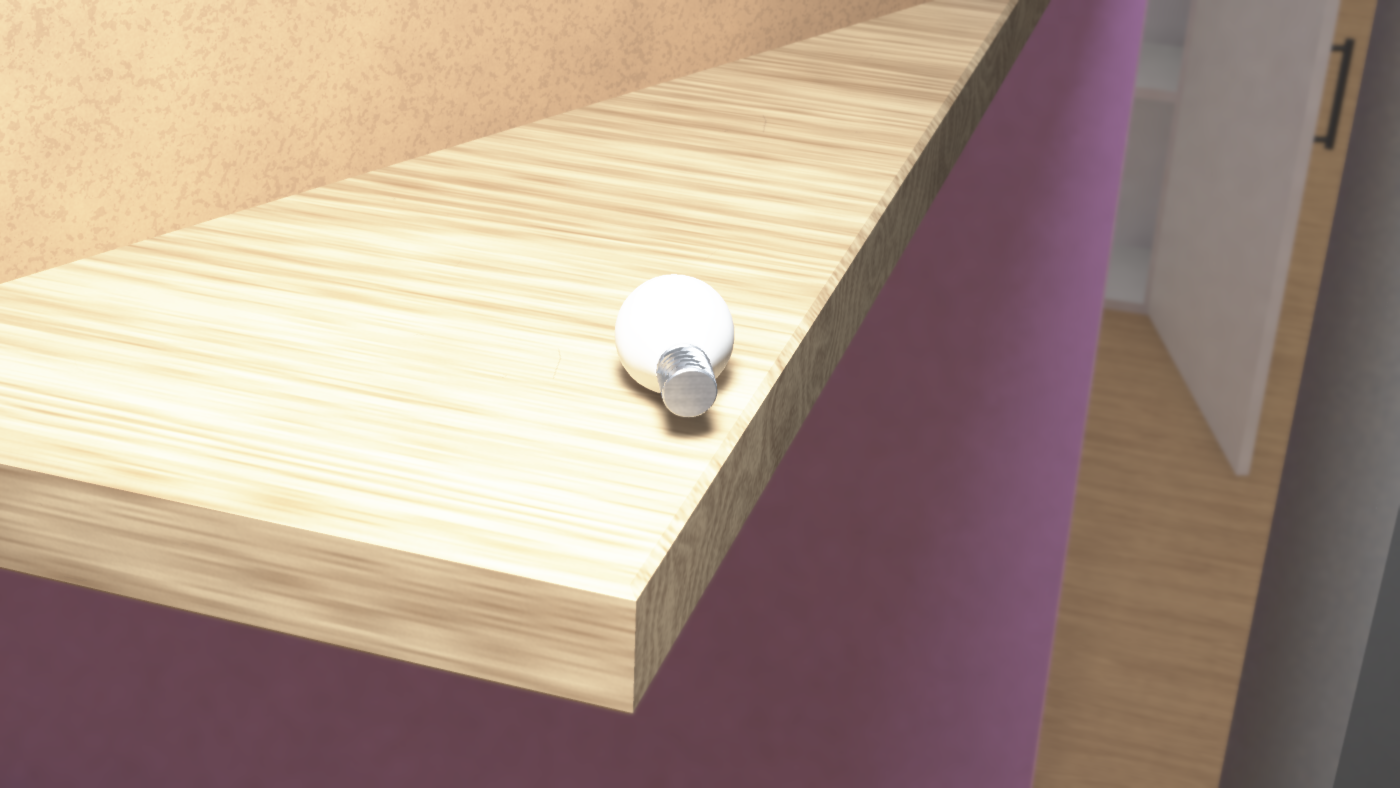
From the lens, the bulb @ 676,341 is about 426 millimeters away.
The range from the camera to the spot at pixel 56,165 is 481 millimeters.
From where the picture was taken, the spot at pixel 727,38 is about 641 millimeters away.
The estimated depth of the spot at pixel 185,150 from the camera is 507 millimeters.
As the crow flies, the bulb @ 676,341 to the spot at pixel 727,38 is 238 millimeters.
